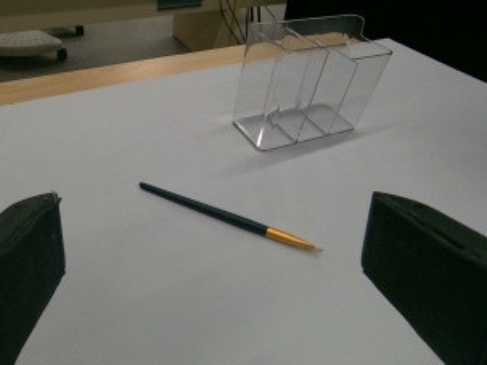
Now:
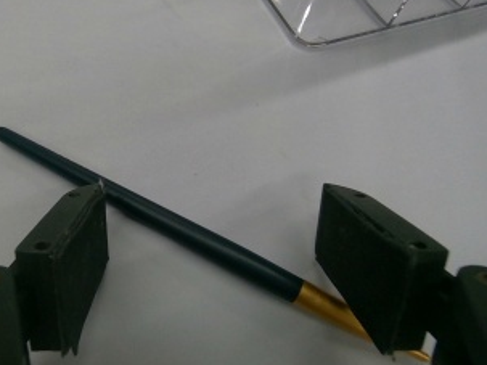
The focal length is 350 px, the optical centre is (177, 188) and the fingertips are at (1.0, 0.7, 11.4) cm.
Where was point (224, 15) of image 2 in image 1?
[224, 140]
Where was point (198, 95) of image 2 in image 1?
[217, 170]
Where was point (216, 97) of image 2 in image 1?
[225, 171]
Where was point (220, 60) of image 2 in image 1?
[225, 157]
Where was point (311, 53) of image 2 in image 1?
[264, 154]
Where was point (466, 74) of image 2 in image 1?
[331, 160]
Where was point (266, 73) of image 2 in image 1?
[245, 162]
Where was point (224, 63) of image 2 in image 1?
[227, 158]
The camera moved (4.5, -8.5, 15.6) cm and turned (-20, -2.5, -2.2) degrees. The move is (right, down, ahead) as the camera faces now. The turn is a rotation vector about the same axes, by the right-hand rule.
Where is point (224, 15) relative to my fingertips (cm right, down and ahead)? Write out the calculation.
In image 1: (224, 140)
Lens distortion: small
With the camera's turn undone = (224, 140) rotated by (20, 2.5, 2.2) degrees = (251, 5)
Parallax in x = 251 - 224 = 27 px
Pixels from centre = 251 - 177 = 74 px
Depth = (focal length * move right - pixels from centre * move ahead) / parallax = (350 * 4.5 - 74 * 15.6) / 27 = (1575 - 1154.4) / 27 = 420.6 / 27 = 15.6 cm
Right of the camera = (x - centre x) * depth / focal length = (224 - 177) * 15.6 / 350 = 2.1 cm
Down from the camera = (y - centre y) * depth / focal length = (15 - 188) * 15.6 / 350 = -7.7 cm
From the fingertips = (right, down, depth) - fingertips = (2.1, -7.7, 15.6) - (1.0, 0.7, 11.4) = (1.1, -8.4, 4.2) cm
Would the fingertips close on that exact spot? no
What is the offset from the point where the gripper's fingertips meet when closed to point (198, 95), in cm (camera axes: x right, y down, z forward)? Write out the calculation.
In image 1: (217, 170)
Lens distortion: small
With the camera's turn undone = (217, 170) rotated by (20, 2.5, 2.2) degrees = (240, 41)
Parallax in y = 41 - 95 = -54 px
Pixels from centre = 41 - 188 = -147 px
Depth = (focal length * move down - pixels from centre * move ahead) / parallax = (350 * (-8.5) - (-147) * 15.6) / (-54) = (-2975 - (-2293.2)) / (-54) = -681.8 / (-54) = 12.6 cm
Right of the camera = (x - centre x) * depth / focal length = (198 - 177) * 12.6 / 350 = 0.8 cm
Down from the camera = (y - centre y) * depth / focal length = (95 - 188) * 12.6 / 350 = -3.3 cm
From the fingertips = (right, down, depth) - fingertips = (0.8, -3.3, 12.6) - (1.0, 0.7, 11.4) = (-0.2, -4.0, 1.2) cm
Would the fingertips close on that exact spot? no
